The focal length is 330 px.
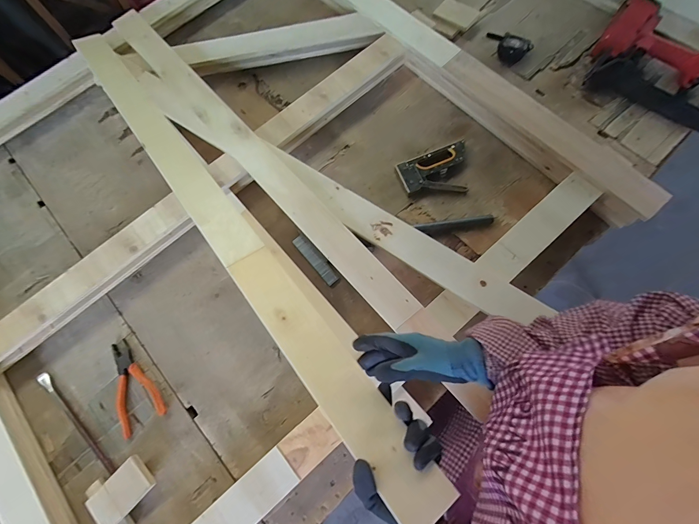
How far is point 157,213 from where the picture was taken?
0.71m

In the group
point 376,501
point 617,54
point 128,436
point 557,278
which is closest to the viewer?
point 376,501

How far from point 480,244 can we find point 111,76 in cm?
92.2

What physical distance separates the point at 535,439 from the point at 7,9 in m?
2.14

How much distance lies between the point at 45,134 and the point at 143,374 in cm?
72.2

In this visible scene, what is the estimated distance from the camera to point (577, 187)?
67.6cm

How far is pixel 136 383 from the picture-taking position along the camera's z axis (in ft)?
2.18

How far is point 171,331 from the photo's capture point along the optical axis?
0.69m

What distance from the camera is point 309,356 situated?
16.85 inches

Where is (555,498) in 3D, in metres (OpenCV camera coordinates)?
(0.150, 0.171, 0.239)

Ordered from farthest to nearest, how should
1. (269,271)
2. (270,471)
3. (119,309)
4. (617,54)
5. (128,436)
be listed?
(617,54) → (119,309) → (128,436) → (270,471) → (269,271)

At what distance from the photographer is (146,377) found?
0.67 meters

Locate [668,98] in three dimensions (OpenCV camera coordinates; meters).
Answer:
(0.777, -0.400, 0.812)

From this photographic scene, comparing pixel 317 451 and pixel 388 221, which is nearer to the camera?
pixel 317 451

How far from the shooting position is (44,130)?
0.86m

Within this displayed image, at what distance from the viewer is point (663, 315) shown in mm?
326

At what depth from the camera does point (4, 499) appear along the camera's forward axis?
564mm

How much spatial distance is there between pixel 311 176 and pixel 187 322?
1.357 feet

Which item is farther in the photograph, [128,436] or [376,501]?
[128,436]

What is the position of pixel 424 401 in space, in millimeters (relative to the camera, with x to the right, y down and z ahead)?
(144, 270, 632)

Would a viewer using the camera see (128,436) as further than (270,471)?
Yes

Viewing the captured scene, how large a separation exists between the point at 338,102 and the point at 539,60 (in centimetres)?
50.5

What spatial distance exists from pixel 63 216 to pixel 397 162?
2.705 ft
